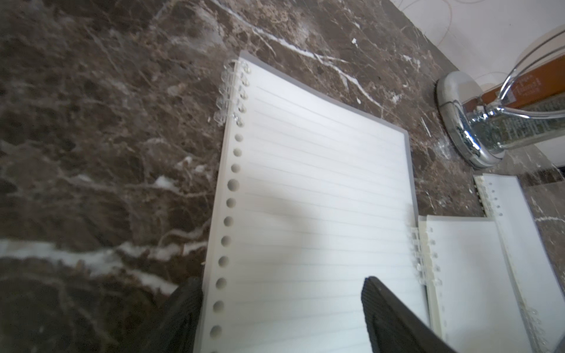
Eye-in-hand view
camera-to-page seen at (312, 219) distance: 13.5 centimeters
the page seen at (312, 219) side relative to gripper (left/right): right
